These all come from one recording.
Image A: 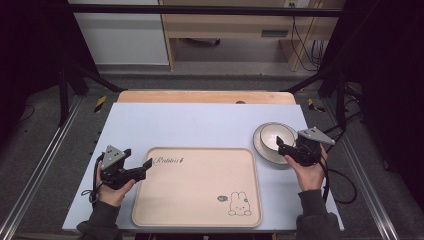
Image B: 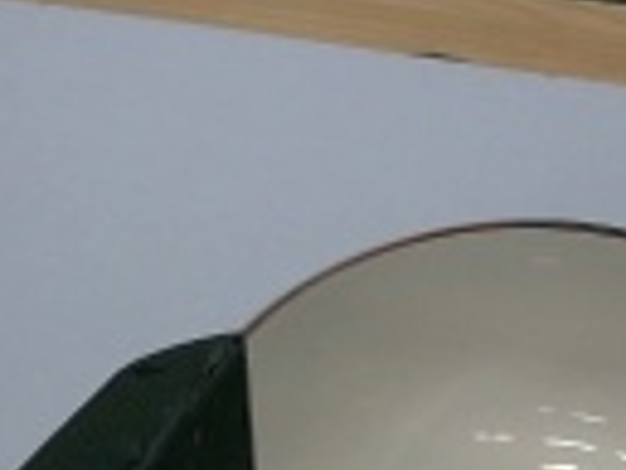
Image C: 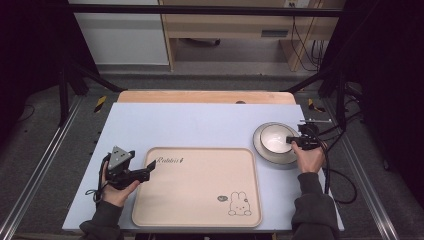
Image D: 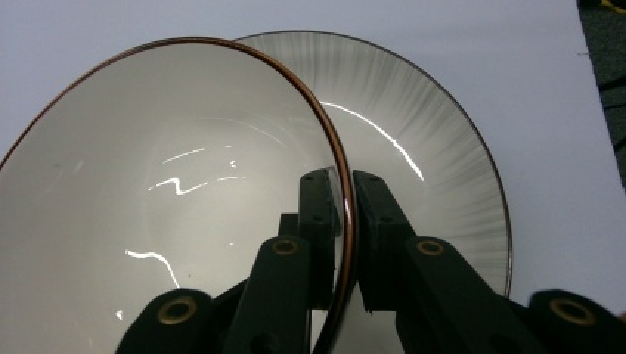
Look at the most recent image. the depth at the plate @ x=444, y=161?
13.2 cm
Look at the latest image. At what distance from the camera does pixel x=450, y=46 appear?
16.6 cm
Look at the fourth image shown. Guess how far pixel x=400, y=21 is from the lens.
17.8 cm
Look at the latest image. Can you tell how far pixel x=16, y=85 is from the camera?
22.6 cm
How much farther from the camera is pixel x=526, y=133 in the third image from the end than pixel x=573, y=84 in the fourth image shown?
19.8 cm
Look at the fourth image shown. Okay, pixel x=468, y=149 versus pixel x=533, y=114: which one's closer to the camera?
pixel x=468, y=149
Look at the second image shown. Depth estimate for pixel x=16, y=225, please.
33.2 cm
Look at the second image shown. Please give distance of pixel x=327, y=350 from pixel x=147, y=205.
15.3 cm
